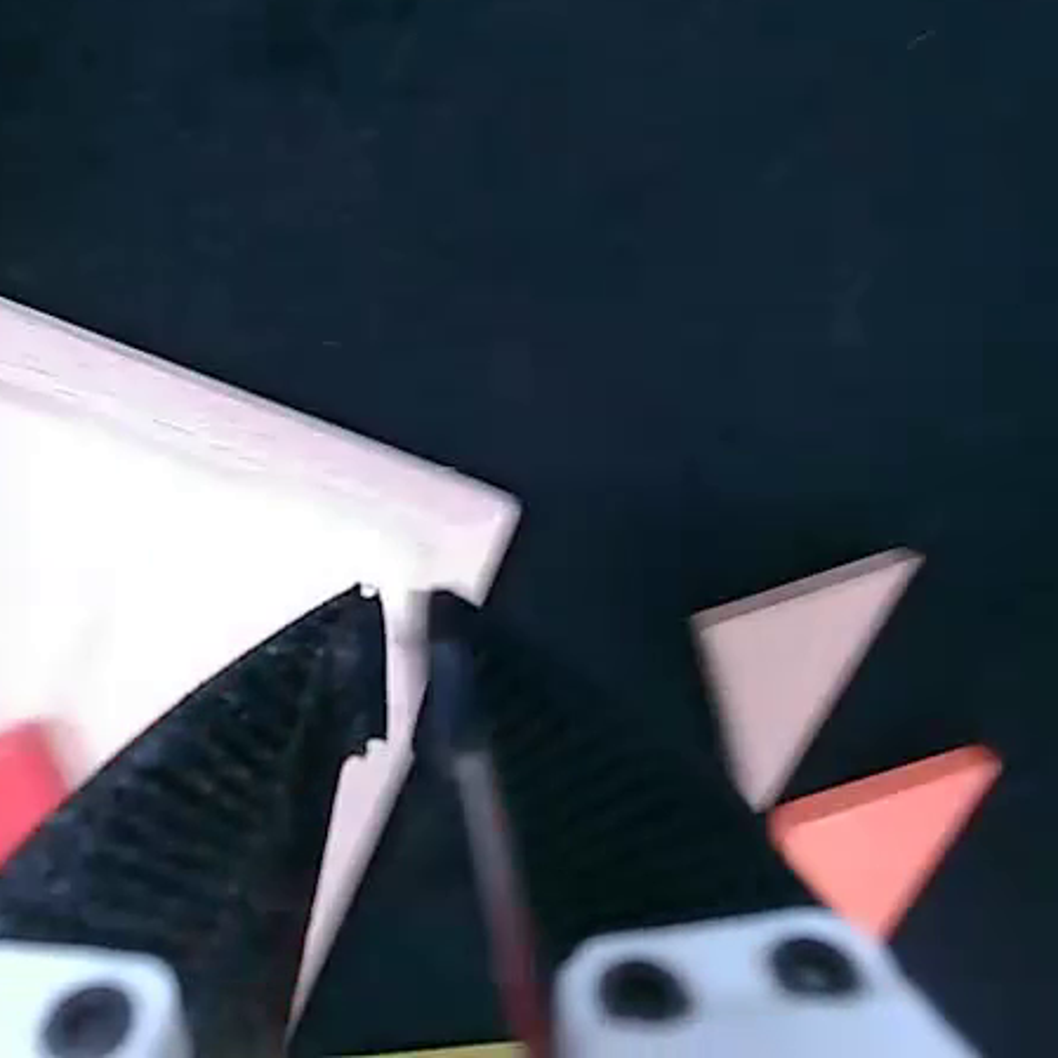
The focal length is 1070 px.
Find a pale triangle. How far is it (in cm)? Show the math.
Position in the image: (781, 646)
Endpoints: (718, 608), (843, 685)
Span in pixels = sqrt((843 - 718)^2 + (685 - 608)^2) = 147 px
Actual span: about 2.6 cm
Depth = focal length * actual span / span in pixels = 1070 * 2.6 / 147 = 18.9 cm
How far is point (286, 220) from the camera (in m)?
0.164
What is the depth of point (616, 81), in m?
0.166
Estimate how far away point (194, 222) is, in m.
0.163
